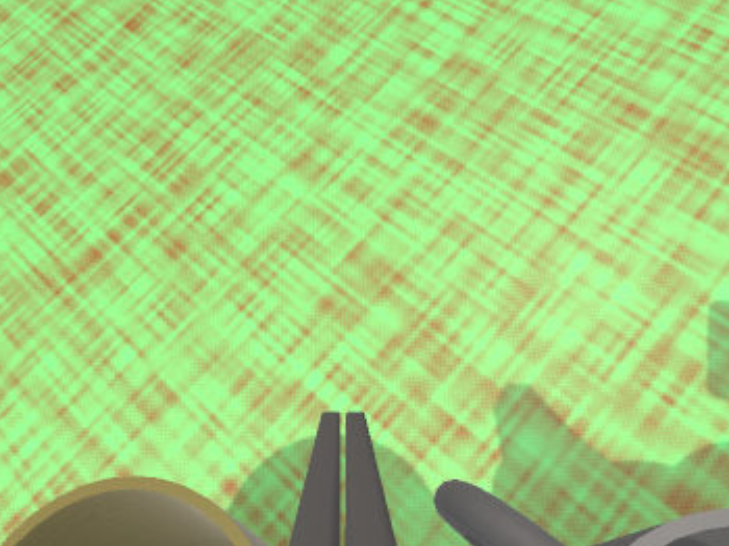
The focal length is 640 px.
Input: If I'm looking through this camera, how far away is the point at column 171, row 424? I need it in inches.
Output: 9.7 in from the camera.
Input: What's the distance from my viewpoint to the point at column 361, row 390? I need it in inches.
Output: 9.5 in, roughly.
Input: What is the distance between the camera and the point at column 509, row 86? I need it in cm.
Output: Close to 29.0 cm.
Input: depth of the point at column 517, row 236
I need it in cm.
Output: The point at column 517, row 236 sits about 25.7 cm away.
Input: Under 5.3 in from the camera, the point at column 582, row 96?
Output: No
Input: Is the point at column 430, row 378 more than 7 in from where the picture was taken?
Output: Yes
